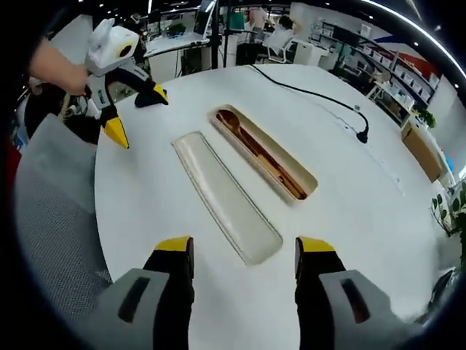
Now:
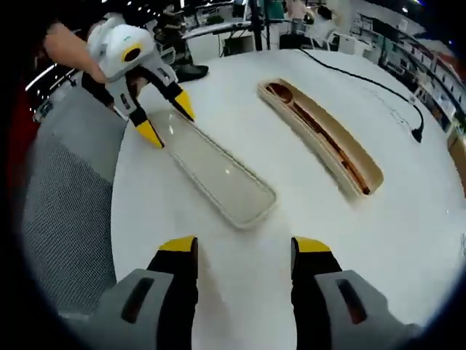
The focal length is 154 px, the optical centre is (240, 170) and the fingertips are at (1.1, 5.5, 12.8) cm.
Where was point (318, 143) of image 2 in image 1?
[258, 164]
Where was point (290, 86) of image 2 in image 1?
[237, 112]
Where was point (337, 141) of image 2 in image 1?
[277, 158]
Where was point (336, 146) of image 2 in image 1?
[276, 164]
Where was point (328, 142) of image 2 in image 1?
[268, 161]
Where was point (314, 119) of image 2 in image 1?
[258, 141]
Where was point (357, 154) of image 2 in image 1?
[294, 167]
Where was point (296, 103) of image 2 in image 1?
[242, 127]
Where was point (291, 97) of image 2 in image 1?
[238, 123]
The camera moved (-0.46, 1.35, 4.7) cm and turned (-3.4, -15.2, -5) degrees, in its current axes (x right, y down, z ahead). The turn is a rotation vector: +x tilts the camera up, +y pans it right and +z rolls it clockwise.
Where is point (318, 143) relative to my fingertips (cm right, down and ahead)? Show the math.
In image 1: (258, 164)
Lens distortion: too large to triangulate
Depth ≈ 16.0 cm
Right of the camera ≈ 9.0 cm
Down from the camera ≈ -3.1 cm
Offset = (right, down, depth) - fingertips = (9.0, -3.1, 16.0) - (1.1, 5.5, 12.8) = (7.9, -8.6, 3.2) cm
Would closing now pinch that exact spot? no
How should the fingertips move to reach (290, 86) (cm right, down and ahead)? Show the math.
In image 1: (237, 112)
Lens distortion: too large to triangulate
Depth ≈ 22.0 cm
Right of the camera ≈ 8.4 cm
Down from the camera ≈ -13.9 cm
Offset = (right, down, depth) - fingertips = (8.4, -13.9, 22.0) - (1.1, 5.5, 12.8) = (7.3, -19.4, 9.2) cm
Would closing now pinch that exact spot? no
